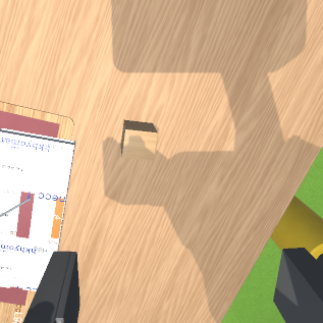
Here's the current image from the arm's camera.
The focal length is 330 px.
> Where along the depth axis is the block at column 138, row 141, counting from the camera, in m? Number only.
0.392
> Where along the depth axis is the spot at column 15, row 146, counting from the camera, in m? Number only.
0.402
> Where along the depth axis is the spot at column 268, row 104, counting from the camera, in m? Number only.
0.454
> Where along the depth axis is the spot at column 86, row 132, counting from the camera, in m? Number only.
0.430
